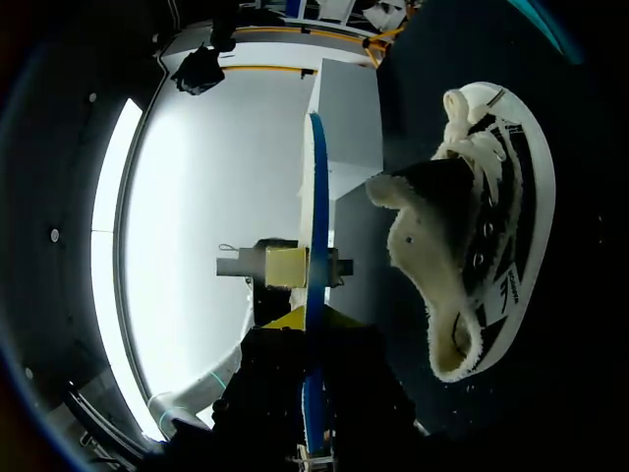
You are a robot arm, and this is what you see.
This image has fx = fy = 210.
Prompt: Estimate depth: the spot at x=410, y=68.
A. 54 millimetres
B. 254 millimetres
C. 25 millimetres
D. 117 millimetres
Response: B. 254 millimetres

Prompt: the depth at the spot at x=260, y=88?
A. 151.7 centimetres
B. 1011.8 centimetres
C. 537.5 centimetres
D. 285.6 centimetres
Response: A. 151.7 centimetres

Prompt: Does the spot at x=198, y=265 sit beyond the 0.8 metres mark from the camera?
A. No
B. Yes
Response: B. Yes

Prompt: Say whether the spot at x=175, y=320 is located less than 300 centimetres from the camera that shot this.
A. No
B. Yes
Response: B. Yes

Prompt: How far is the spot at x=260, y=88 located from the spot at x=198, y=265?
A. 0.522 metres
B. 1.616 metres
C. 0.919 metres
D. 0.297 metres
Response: B. 1.616 metres

